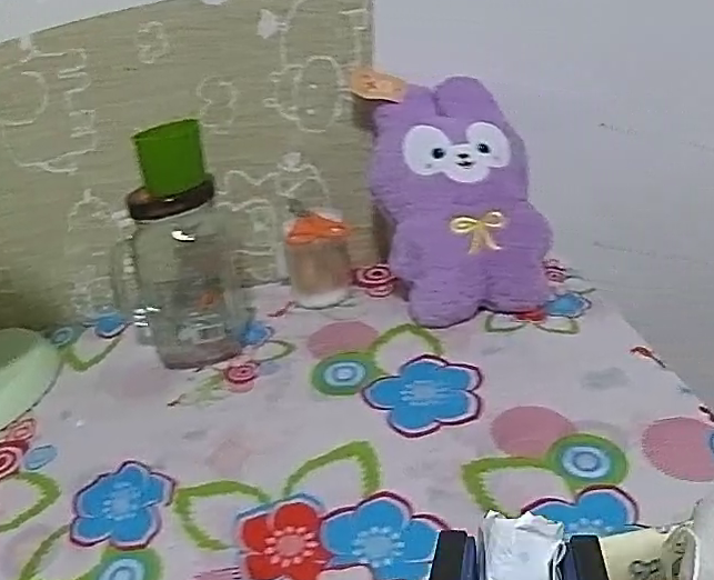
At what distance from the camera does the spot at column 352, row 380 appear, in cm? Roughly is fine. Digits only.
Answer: 49
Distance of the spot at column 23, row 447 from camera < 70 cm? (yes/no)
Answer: yes
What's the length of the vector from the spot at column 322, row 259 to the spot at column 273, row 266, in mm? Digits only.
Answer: 102
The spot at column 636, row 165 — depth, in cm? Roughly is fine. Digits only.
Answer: 67
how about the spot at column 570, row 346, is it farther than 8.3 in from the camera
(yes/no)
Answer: yes
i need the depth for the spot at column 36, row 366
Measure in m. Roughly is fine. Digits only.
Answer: 0.55
